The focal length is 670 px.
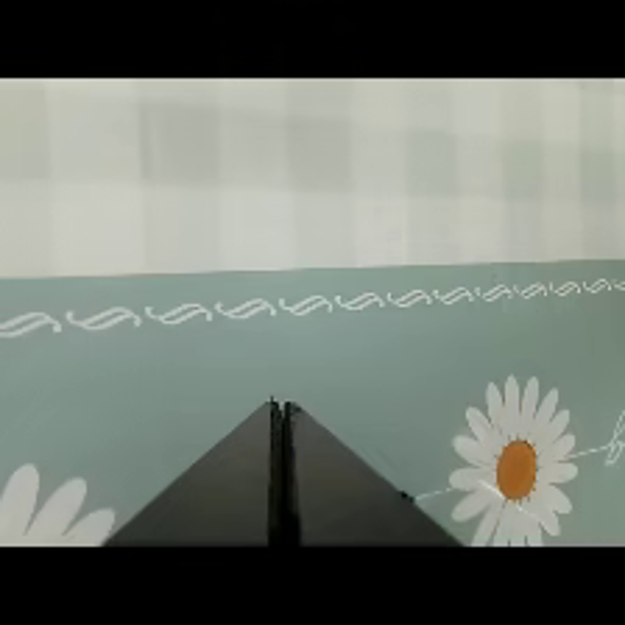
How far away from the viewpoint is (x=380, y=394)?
0.37 meters

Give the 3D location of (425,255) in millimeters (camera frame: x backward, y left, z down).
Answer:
(-381, -76, -39)

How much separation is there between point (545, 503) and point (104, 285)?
1.036ft

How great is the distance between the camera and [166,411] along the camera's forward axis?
0.30 meters

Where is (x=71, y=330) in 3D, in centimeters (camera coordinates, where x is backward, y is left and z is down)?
(-28.1, 9.2, 0.3)

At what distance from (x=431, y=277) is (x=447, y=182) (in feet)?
0.19

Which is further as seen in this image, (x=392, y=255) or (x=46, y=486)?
(x=392, y=255)

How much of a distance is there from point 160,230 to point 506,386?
23.8cm

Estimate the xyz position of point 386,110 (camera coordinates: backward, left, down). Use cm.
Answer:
(-36.6, -5.2, -11.7)

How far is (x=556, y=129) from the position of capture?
43.5 centimetres

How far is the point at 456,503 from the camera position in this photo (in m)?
0.39

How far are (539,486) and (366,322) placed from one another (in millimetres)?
176

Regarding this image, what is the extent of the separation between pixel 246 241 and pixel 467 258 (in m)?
0.15

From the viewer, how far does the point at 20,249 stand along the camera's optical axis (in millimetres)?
271

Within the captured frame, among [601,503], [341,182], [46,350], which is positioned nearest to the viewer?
[46,350]

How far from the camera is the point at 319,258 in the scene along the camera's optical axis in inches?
13.58

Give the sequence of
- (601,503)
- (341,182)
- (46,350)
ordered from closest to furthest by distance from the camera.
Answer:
(46,350), (341,182), (601,503)

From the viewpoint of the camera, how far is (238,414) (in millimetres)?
322

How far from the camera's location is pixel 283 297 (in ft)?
1.10

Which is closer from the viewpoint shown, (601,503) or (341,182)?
(341,182)

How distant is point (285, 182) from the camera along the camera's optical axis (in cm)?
33.4

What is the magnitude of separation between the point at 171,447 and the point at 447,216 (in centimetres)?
20.6

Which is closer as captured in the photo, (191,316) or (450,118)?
(191,316)
